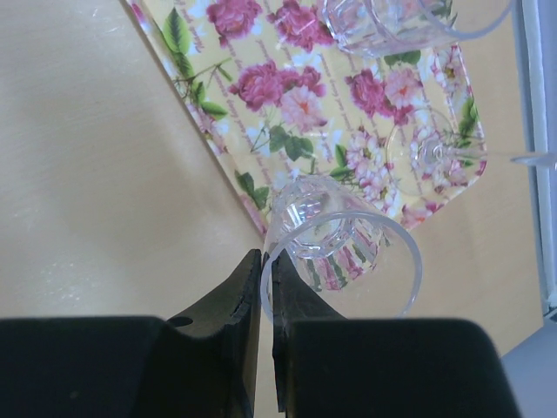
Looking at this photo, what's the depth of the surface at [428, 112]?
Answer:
287 mm
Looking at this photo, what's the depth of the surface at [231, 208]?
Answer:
246 mm
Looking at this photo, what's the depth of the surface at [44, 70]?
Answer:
191 mm
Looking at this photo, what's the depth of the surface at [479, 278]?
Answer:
358 mm
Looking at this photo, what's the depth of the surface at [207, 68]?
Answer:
219 mm
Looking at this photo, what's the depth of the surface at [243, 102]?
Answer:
231 mm
